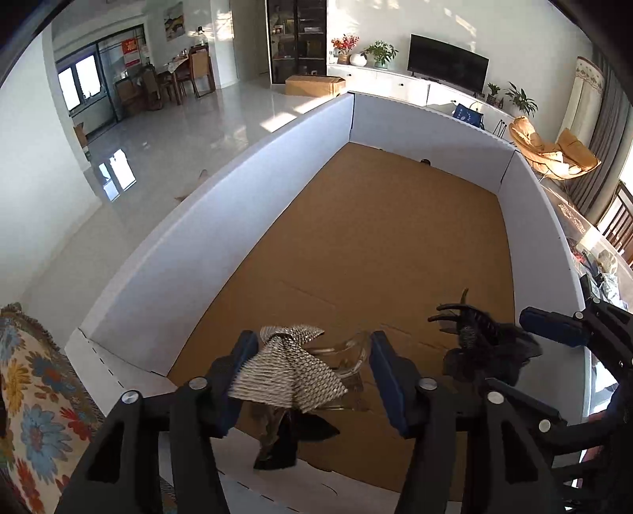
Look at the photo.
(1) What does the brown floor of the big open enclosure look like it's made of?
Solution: It looks like it's made of cardboard.
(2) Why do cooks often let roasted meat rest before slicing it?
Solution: Resting helps the meat hold on to its juices when it is cut.
(3) Say the depth of the surface at (x=167, y=329). (Unit: cm) Reply in plain English.
Solution: Close to 16.1 centimetres.
(4) Who is nearer to the camera, the large white-walled box at (x=222, y=221) or the sparkly bow hair clip at (x=287, y=375)? Reply in plain English.
Solution: Should be the sparkly bow hair clip.
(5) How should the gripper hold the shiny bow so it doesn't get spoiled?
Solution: Gently, without crushing its loops
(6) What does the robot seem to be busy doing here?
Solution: Picking up hair accessories
